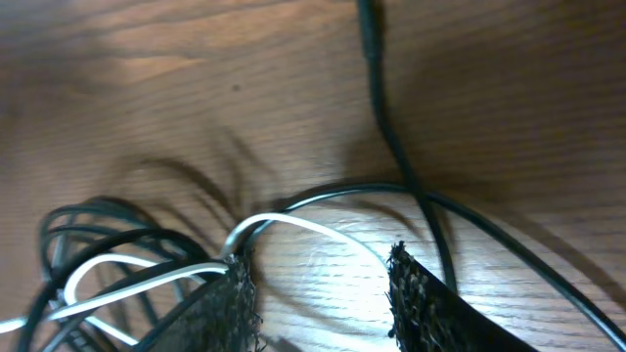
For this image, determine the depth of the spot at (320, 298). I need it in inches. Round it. About 6 in.
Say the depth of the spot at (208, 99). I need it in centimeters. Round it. About 17 cm.
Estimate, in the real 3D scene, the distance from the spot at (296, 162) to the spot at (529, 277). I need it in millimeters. About 103 mm.
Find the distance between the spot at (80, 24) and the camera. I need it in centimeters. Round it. About 20 cm.
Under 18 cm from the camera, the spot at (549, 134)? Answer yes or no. Yes.
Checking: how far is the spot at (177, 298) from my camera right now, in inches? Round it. About 7 in.
